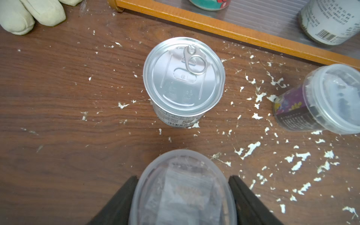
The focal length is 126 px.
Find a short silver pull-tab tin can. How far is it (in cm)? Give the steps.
Position in the image: (183, 77)
Opposite edges: (153, 48), (209, 110)
Size in pixels = sqrt((209 - 153)^2 + (110 - 48)^2) = 84 px
Physical size: about 7.3 cm
Distance = focal length * physical size / size in pixels = 126 * 7.3 / 84 = 10.9 cm
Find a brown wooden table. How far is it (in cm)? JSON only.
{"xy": [58, 97], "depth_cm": 15.7}
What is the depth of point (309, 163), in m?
0.172
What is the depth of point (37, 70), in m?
0.162
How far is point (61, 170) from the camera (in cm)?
13.9
